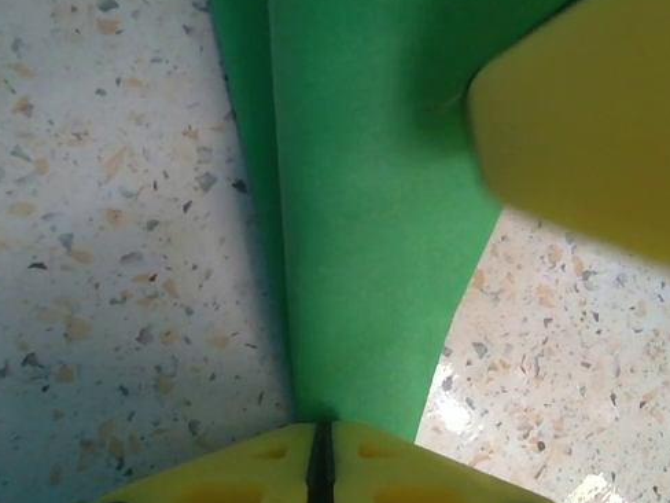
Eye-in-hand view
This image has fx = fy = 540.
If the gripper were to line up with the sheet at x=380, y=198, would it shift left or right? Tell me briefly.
The sheet at x=380, y=198 lies to the gripper's right.
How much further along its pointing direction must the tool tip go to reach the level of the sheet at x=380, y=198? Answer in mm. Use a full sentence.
The axial distance from the jaws to the sheet at x=380, y=198 is 22mm.
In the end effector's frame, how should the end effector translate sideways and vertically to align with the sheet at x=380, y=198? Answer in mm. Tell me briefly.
Shift 10mm to the right and 38mm up.
